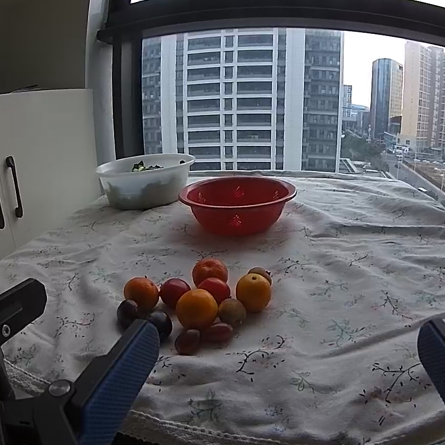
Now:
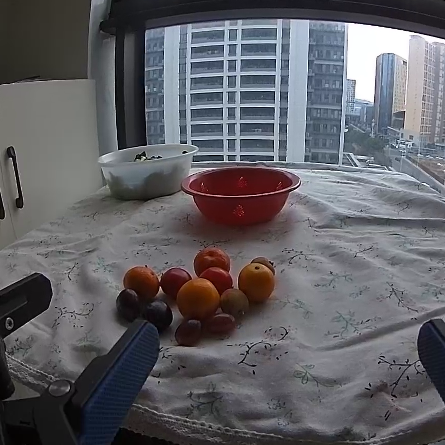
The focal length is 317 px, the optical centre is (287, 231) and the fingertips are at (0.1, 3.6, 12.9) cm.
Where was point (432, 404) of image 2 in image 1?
[425, 409]
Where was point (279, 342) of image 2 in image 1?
[276, 350]
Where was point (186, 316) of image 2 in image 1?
[185, 326]
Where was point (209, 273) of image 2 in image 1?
[208, 283]
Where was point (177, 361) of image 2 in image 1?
[177, 370]
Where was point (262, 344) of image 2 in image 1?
[260, 352]
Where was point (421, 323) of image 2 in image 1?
[417, 328]
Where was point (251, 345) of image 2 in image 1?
[249, 353]
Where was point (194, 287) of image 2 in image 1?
[193, 298]
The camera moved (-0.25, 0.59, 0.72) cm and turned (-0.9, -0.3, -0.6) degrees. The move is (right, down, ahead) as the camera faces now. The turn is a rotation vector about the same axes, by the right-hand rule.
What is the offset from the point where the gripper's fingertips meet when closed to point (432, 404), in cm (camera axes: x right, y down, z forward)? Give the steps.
In image 1: (425, 409)
Lens distortion: too large to triangulate
Estimated depth ≈ 18.4 cm
Right of the camera ≈ 10.4 cm
Down from the camera ≈ 12.4 cm
From the fingertips = (right, down, depth) - fingertips = (10.4, 12.4, 18.4) - (0.1, 3.6, 12.9) = (10.3, 8.8, 5.5) cm
Between the fingers? no
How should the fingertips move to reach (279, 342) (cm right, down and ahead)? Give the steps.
In image 1: (276, 350)
Lens distortion: small
With the camera's turn undone = (276, 350) rotated by (0.9, 0.3, 0.6) degrees = (277, 344)
Disparity in x = 277 - 279 = -2 px, too small to triangulate
Estimated depth ≈ 23.8 cm
Right of the camera ≈ -0.6 cm
Down from the camera ≈ 8.8 cm
From the fingertips = (right, down, depth) - fingertips = (-0.6, 8.8, 23.8) - (0.1, 3.6, 12.9) = (-0.7, 5.2, 10.9) cm
Between the fingers? no
